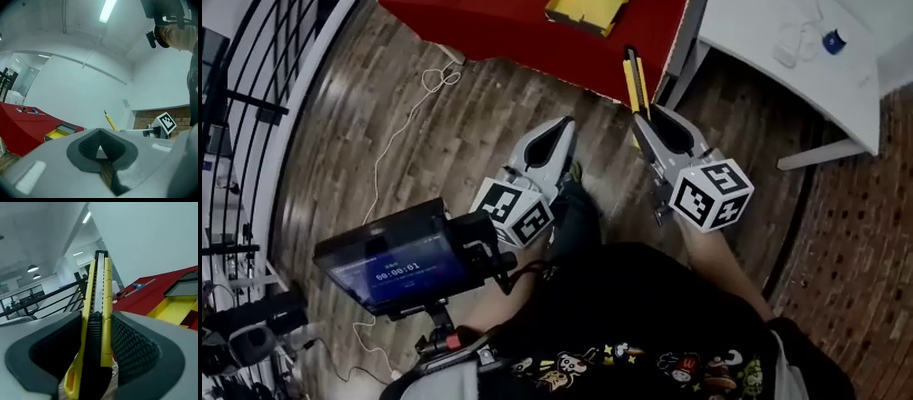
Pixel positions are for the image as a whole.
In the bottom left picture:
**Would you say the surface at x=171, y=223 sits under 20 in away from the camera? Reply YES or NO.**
NO

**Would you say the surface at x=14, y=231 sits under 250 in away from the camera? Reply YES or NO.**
YES

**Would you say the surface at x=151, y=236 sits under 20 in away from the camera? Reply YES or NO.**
NO

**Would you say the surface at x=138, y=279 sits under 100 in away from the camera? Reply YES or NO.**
YES

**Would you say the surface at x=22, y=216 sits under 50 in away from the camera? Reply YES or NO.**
NO

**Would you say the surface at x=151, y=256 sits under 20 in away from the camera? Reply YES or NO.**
NO

